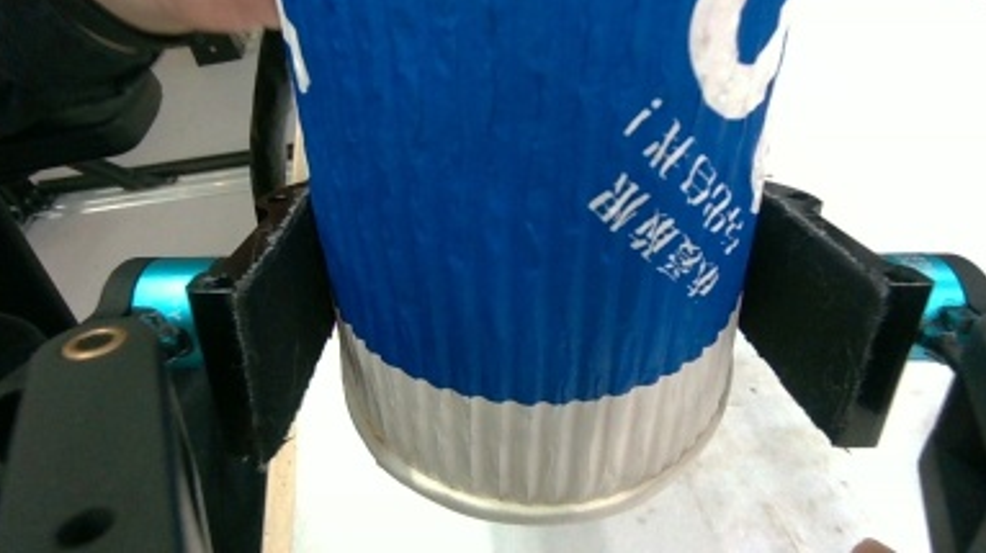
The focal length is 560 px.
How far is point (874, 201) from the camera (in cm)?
29.2
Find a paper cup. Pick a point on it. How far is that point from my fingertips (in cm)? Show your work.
Where the fingertips would meet: pixel (530, 276), depth ≈ 11.2 cm
Paper cup: pixel (534, 73), depth ≈ 5.9 cm
Forward = object depth - fingertip depth = 5.9 - 11.2 = -5.3 cm
Right of the fingertips ≈ -0.4 cm
Down from the fingertips ≈ -2.4 cm
Total distance = sqrt(forward^2 + right^2 + down^2) = sqrt((-5.3)^2 + (-0.4)^2 + (-2.4)^2) = 5.8 cm
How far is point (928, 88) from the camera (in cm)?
36.3
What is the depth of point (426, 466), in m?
0.092
